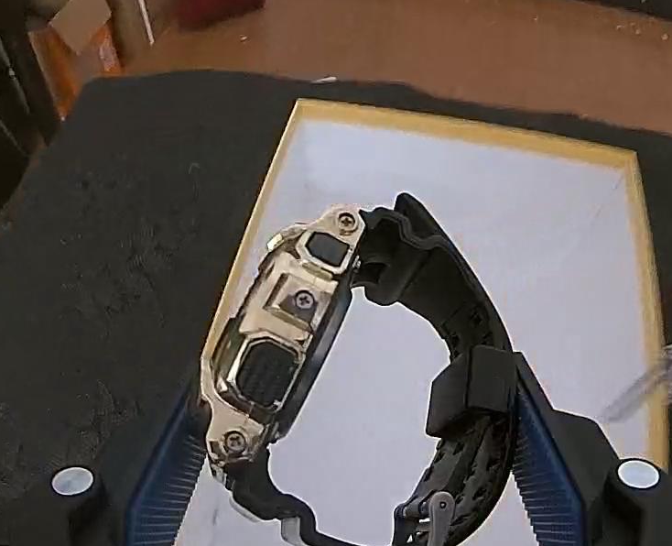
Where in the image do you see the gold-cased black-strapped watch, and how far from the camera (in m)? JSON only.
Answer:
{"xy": [347, 364], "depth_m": 0.386}

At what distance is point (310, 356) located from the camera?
0.092 m

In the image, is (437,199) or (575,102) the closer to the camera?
(437,199)

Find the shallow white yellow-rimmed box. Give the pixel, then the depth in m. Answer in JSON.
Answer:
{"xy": [612, 216], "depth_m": 0.362}

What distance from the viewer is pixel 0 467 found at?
340 millimetres

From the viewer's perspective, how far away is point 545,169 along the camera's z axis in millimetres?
375

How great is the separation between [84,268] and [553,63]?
49.25 inches

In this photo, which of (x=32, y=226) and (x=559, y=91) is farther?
(x=559, y=91)

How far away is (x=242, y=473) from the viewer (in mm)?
83

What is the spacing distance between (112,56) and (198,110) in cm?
82.9

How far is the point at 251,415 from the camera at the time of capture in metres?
0.084

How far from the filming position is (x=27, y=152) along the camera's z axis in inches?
42.71

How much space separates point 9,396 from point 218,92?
0.357 metres

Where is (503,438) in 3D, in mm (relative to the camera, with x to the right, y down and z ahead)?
(30, 30, 96)

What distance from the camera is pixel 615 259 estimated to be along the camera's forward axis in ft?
1.156

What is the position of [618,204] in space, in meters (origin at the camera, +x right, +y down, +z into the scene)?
(0.196, -0.045, 0.353)

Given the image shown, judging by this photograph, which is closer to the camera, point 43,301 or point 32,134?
point 43,301

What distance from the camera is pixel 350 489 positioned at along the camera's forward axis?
0.339m

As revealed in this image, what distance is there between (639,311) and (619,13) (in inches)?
60.27
